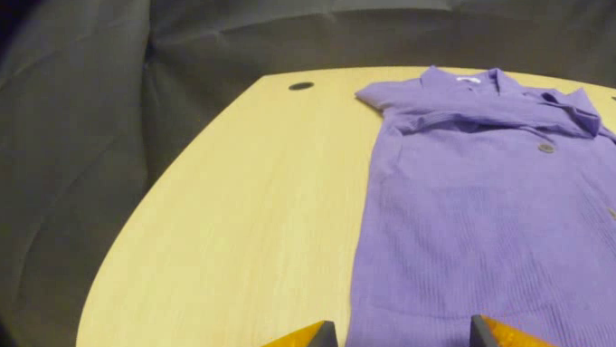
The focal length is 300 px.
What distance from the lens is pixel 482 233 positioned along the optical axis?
0.214m

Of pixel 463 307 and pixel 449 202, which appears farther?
pixel 449 202

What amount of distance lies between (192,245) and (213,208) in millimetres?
60

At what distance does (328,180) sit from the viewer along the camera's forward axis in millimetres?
334

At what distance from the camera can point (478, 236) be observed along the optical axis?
21.3 cm

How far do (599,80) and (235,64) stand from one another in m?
1.177

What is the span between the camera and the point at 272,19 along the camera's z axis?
2.413ft

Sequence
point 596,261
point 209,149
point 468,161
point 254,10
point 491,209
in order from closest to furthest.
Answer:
point 596,261 < point 491,209 < point 468,161 < point 209,149 < point 254,10

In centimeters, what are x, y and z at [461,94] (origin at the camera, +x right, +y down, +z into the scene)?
(24.6, -15.6, 41.7)

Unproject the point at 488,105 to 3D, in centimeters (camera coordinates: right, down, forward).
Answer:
(27.1, -12.8, 37.4)

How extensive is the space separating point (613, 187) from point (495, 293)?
24.8 cm

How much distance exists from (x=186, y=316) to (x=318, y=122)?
37.3cm

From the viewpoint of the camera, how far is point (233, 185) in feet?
1.195

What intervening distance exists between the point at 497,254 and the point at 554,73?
805mm

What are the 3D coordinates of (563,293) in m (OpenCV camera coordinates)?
(0.185, 0.105, 0.136)

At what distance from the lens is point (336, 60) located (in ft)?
2.525

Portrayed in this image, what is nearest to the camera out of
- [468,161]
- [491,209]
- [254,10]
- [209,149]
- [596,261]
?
[596,261]

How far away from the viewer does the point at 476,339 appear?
0.106 metres

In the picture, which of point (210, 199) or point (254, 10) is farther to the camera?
point (254, 10)

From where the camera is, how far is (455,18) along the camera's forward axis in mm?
597

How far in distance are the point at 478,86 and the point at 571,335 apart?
584 millimetres

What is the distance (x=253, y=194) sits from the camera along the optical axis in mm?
340

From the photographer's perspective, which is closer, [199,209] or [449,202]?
[449,202]
